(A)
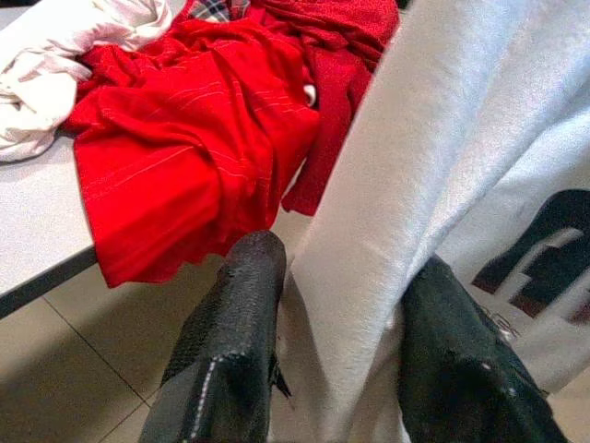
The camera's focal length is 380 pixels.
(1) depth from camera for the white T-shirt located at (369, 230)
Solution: 65 millimetres
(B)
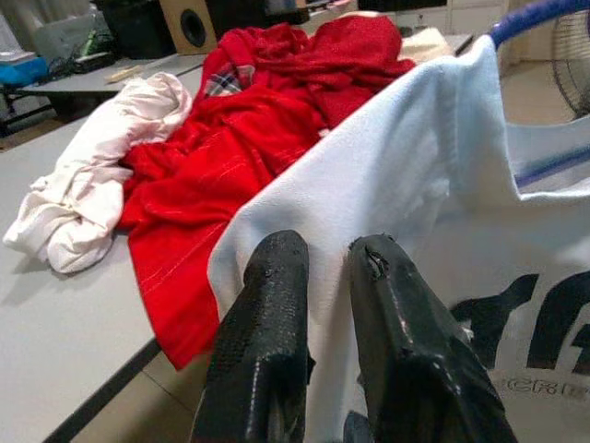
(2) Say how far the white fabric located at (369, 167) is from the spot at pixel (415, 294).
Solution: 48 millimetres
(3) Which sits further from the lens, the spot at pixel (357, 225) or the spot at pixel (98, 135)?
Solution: the spot at pixel (98, 135)
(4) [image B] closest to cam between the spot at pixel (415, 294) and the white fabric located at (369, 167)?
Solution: the spot at pixel (415, 294)
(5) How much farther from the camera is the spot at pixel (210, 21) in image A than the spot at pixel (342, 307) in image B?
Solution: 394 millimetres
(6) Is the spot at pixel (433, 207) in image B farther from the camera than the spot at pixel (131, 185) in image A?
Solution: no
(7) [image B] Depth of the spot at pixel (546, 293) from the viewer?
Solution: 170 millimetres
